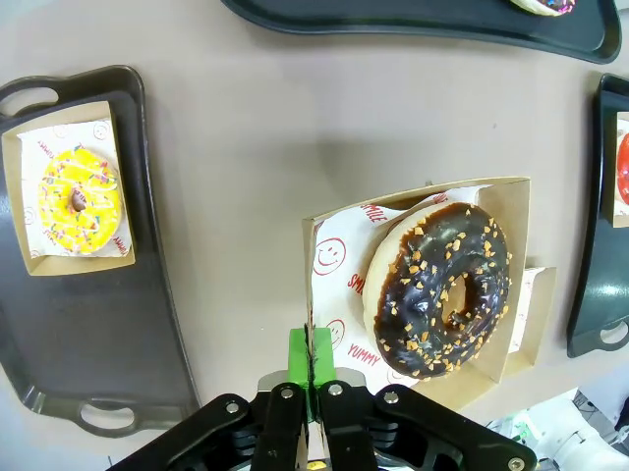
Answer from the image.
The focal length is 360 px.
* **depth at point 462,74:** 30.0 cm
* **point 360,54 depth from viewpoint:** 28.8 cm
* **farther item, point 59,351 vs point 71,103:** point 59,351
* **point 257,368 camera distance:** 36.9 cm
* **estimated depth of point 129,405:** 36.8 cm
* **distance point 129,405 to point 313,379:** 37.8 cm
